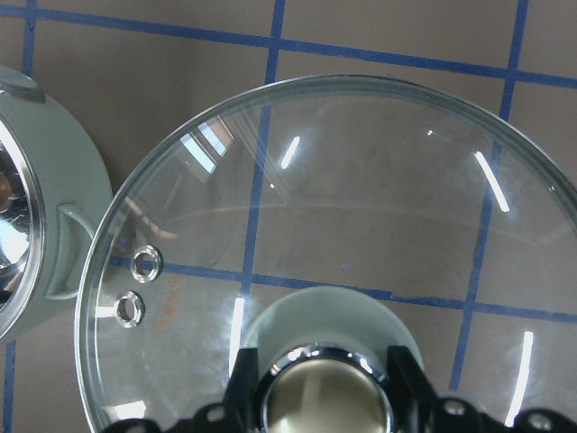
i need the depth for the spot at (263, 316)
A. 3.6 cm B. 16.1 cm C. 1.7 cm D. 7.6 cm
B
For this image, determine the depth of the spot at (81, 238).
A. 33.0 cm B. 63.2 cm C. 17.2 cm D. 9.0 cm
A
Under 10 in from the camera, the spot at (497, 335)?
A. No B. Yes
A
